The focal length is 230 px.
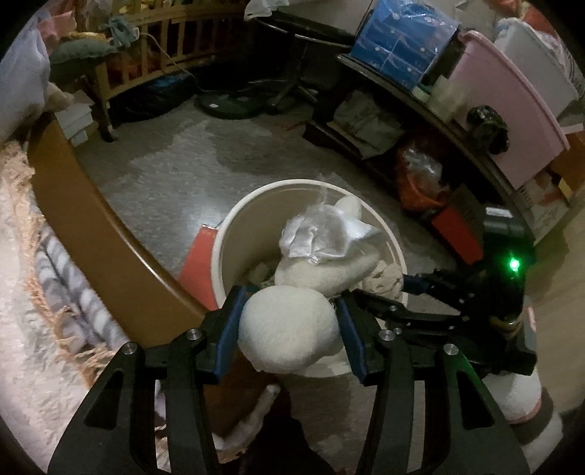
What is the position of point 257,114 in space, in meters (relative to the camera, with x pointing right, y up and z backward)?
(-0.157, 0.607, -0.970)

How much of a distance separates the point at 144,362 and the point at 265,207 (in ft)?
0.905

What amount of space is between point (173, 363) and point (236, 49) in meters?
1.301

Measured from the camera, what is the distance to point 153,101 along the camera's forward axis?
71.7 centimetres

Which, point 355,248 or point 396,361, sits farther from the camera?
point 355,248

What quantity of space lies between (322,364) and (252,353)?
170 millimetres

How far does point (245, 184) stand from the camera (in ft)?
2.498

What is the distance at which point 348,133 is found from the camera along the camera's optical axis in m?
0.837

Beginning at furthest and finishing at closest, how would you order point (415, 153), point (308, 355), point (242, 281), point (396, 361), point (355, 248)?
point (415, 153), point (242, 281), point (355, 248), point (308, 355), point (396, 361)

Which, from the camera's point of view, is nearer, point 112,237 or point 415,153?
point 112,237

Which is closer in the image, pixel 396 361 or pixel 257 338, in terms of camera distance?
pixel 396 361

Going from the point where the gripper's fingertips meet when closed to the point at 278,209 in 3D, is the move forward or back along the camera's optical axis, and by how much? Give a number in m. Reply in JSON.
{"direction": "forward", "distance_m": 0.215}

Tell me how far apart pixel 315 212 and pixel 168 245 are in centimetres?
59.9

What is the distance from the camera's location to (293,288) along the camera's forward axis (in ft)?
0.334

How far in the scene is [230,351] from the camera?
8.1cm

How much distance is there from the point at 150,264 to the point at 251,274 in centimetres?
33.7

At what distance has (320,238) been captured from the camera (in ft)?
0.360

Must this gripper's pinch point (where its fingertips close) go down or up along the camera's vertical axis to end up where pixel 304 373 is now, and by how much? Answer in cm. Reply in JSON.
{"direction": "down", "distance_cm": 10.5}

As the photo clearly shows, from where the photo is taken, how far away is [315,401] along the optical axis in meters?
0.488

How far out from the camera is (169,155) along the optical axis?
0.729 metres

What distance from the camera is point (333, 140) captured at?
0.888 meters

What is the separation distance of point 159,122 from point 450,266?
4.887 feet

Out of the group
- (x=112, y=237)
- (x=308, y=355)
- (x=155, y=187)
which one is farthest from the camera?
(x=155, y=187)

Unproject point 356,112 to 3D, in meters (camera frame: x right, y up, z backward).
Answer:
(0.267, 0.506, -0.771)

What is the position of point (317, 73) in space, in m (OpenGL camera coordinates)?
(0.152, 0.891, -0.967)

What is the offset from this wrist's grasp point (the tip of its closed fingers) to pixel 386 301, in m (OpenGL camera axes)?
(0.079, -0.016, -0.036)

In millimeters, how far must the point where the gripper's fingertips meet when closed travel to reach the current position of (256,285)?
346
